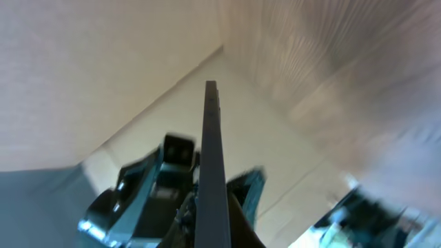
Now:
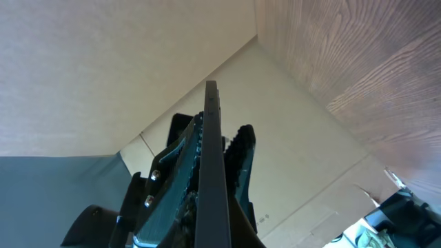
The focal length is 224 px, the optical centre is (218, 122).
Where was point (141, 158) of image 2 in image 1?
[106, 168]
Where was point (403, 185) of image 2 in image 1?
[355, 185]
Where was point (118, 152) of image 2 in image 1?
[80, 163]
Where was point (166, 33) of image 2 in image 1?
[129, 42]
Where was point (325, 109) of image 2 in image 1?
[287, 116]
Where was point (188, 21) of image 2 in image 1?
[152, 30]
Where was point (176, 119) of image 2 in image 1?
moved
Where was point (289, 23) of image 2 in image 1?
[250, 36]
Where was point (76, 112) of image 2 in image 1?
[30, 123]
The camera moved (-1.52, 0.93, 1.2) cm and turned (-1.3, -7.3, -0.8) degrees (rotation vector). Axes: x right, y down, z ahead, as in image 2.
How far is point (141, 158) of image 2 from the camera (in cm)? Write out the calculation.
Match in image 1: (106, 168)
Lens distortion: small
With the camera's turn undone = (106, 168) rotated by (1.3, 7.3, 0.8) degrees = (140, 159)
Disparity in x = 140 - 141 = -1 px, too small to triangulate
Depth by eye ≈ 94.5 cm
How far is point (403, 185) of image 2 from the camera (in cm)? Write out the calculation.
Match in image 1: (355, 185)
Lens distortion: small
With the camera's turn undone = (355, 185) rotated by (1.3, 7.3, 0.8) degrees = (396, 187)
Disparity in x = 396 - 403 = -7 px, too small to triangulate
Depth by eye ≈ 73.5 cm
